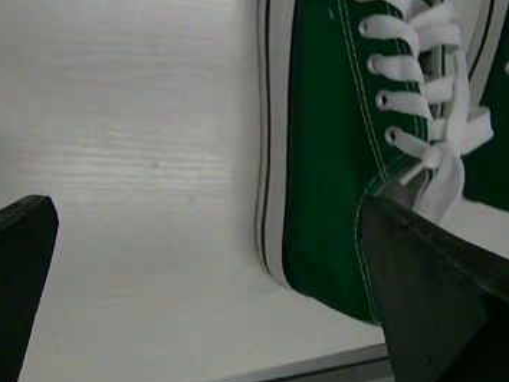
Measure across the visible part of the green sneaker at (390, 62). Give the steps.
Real span: about 9.8 cm
Edges: (261, 62), (464, 63)
Span in pixels = sqrt((464 - 261)^2 + (63 - 62)^2) = 203 px
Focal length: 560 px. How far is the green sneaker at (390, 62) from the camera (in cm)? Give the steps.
Depth = focal length * real span / span in pixels = 560 * 9.8 / 203 = 27.0 cm
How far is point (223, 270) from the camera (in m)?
0.318
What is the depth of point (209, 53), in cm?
27.9
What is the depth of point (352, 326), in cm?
39.0
